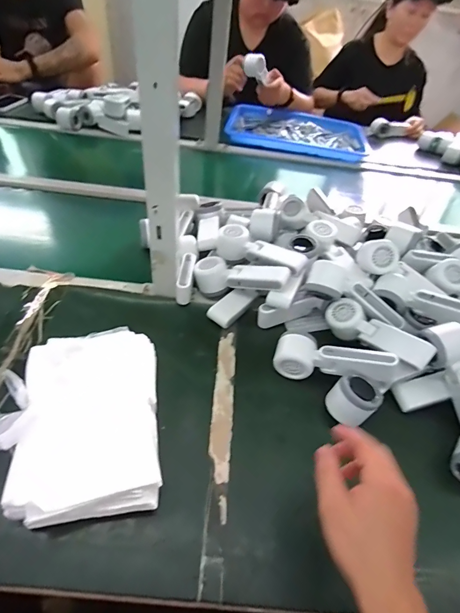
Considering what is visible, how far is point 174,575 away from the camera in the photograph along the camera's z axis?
0.37 meters

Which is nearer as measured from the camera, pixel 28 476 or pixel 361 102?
pixel 28 476

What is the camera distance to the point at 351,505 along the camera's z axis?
308 mm

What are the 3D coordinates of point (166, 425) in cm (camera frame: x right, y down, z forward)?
(-8.4, 15.8, 47.3)

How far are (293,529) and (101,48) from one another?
1554mm

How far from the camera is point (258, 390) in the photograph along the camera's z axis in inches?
20.75

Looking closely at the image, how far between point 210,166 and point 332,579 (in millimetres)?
1104

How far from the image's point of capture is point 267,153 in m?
1.18

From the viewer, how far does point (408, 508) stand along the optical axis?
0.30 m

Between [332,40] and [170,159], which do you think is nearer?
[170,159]

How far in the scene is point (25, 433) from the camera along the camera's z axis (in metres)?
0.40

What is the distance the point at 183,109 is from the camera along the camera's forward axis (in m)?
1.23

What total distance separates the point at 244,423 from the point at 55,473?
234mm

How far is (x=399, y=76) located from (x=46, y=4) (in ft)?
4.67

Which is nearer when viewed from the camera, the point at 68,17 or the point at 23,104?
the point at 23,104

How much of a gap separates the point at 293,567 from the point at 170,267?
16.79 inches

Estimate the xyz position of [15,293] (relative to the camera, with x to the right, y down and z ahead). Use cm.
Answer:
(-36.4, -2.2, 60.6)

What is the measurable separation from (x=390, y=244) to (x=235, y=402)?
365mm

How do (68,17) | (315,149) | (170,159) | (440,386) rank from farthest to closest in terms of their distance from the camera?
(68,17)
(315,149)
(440,386)
(170,159)

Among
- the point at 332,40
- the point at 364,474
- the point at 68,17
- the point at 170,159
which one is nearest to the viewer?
the point at 364,474

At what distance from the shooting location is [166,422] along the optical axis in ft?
1.56

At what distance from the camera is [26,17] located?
1.34 m

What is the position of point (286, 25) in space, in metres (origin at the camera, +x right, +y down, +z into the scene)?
(0.214, -1.064, 1.354)
